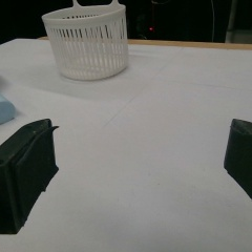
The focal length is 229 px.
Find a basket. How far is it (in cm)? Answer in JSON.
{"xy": [88, 44], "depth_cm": 32.2}
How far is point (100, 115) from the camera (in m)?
0.277
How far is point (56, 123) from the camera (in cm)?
27.3
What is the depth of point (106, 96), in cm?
31.6
